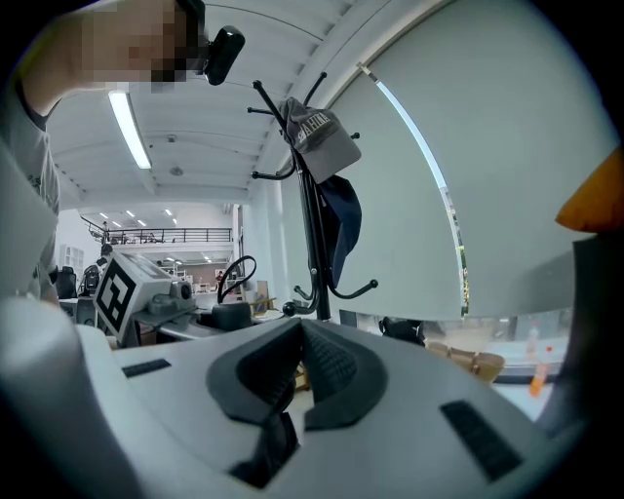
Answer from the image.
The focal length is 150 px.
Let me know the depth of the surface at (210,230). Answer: 3.19 meters
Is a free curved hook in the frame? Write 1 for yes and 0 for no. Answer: 1
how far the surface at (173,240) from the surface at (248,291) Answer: 2.28 meters
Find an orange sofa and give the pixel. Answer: I can't see the orange sofa here.
